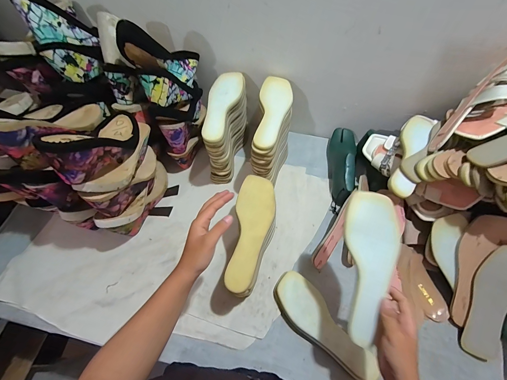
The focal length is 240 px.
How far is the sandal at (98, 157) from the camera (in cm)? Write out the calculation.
Edges: (43, 156), (148, 126)
Actual size ≈ 21.5 cm
Size in the image = √((148 - 43)² + (156 - 126)²) = 109 px
Distance from the camera = focal length · actual size / size in the image = 240 · 21.5 / 109 = 47.3 cm
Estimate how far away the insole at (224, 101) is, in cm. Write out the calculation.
Edges: (240, 72), (203, 139)
Actual size ≈ 19.1 cm
Size in the image = √((240 - 203)² + (139 - 72)²) = 77 px
Distance from the camera = focal length · actual size / size in the image = 240 · 19.1 / 77 = 59.5 cm
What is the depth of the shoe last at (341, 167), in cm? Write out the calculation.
Edges: (339, 127), (339, 208)
Actual size ≈ 23.5 cm
Size in the image = 208 - 127 = 81 px
Distance from the camera = focal length · actual size / size in the image = 240 · 23.5 / 81 = 69.6 cm
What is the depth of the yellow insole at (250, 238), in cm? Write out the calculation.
Edges: (261, 176), (242, 297)
Actual size ≈ 25.1 cm
Size in the image = √((261 - 242)² + (297 - 176)²) = 122 px
Distance from the camera = focal length · actual size / size in the image = 240 · 25.1 / 122 = 49.4 cm
